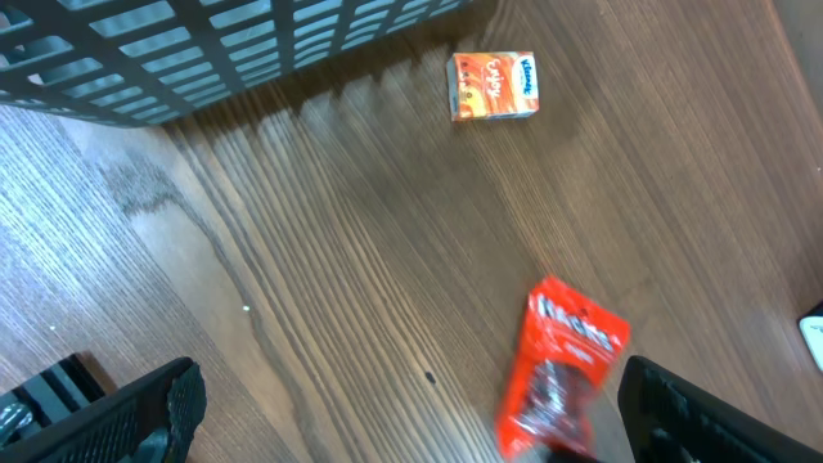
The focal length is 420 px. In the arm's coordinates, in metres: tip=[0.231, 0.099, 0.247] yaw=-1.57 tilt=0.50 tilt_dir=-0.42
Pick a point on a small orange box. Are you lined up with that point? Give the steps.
Small orange box: pixel (493, 77)
Going straight down, the gripper lands at: (341, 272)
Gap right in the picture: about 0.120 m
Gap up in the picture: about 0.163 m
Picture right, in the arm's axes = (cos(yaw), sin(yaw)) = (cos(-1.57), sin(-1.57)) = (0.001, -1.000)
Picture up, in the arm's axes = (-sin(yaw), cos(yaw)) = (1.000, 0.001)
Move = gap right * picture right + gap up * picture up = 0.120 * (0.001, -1.000) + 0.163 * (1.000, 0.001) = (0.163, -0.120) m
Goal = tip + move = (0.231, 0.099) + (0.163, -0.120) = (0.394, -0.021) m
Length of the move = sqrt(0.163^2 + (-0.120)^2) = 0.202 m
Lined up (within 0.02 m)? 0.202 >= 0.02, so no
